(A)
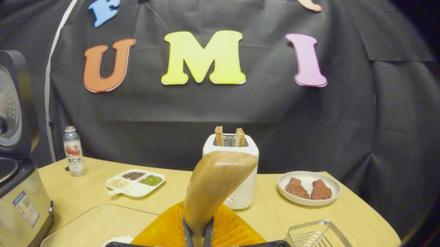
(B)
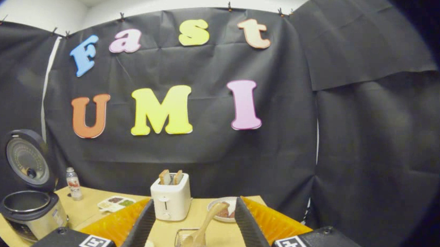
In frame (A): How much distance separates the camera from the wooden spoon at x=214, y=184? 8.5 cm
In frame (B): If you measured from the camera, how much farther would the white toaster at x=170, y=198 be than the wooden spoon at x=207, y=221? 16.8 cm
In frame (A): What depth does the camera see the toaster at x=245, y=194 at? 34.6 cm
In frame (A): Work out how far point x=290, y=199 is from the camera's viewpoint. 38.2 cm
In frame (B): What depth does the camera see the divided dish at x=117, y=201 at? 61.4 cm
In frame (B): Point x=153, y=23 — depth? 96.1 cm
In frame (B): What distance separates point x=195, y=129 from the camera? 91.9 cm
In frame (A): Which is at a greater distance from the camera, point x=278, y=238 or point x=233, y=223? point x=278, y=238
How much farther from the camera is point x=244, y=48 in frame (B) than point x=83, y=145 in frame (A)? 36.0 cm
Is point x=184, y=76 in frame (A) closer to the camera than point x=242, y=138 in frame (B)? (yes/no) yes
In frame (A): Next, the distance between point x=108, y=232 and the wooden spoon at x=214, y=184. 30.6 cm
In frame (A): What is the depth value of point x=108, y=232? 20.4 cm
